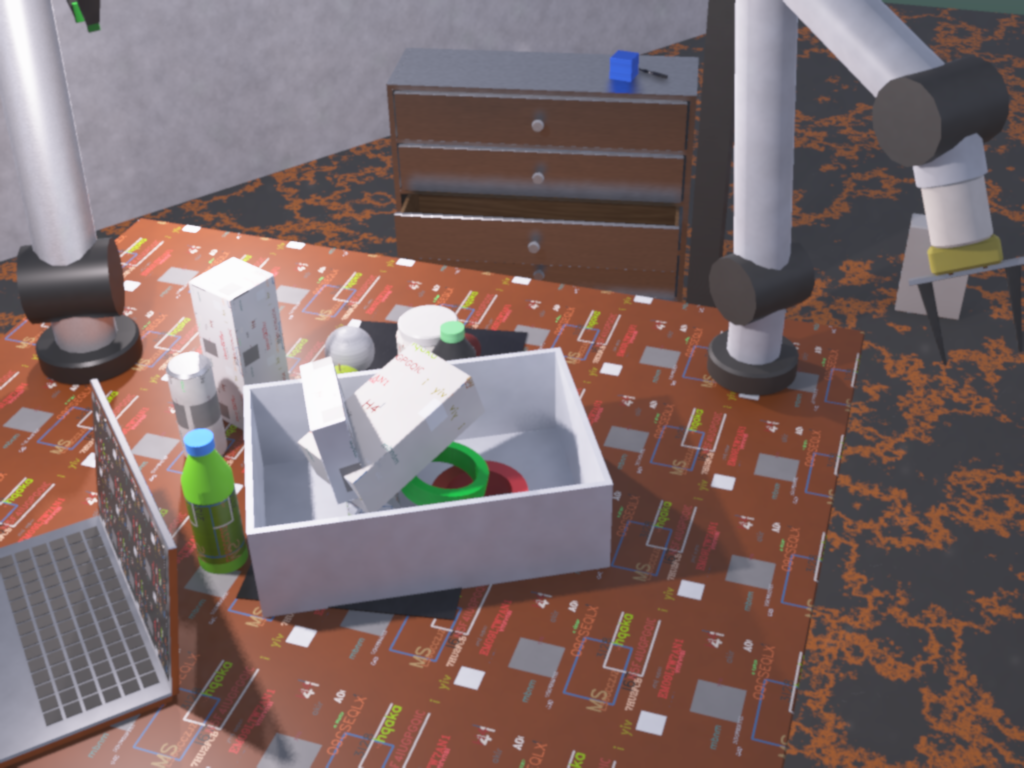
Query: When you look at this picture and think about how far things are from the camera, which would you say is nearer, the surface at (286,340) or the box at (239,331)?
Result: the box at (239,331)
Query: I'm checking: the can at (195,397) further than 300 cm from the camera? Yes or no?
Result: no
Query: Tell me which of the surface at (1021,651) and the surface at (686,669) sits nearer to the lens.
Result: the surface at (686,669)
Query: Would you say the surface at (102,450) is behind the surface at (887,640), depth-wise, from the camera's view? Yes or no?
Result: no
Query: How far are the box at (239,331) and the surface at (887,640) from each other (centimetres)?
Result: 156 cm
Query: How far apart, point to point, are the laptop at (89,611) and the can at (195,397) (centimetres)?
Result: 28 cm
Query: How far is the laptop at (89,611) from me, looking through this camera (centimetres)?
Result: 133 cm
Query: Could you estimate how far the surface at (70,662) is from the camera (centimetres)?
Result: 128 cm
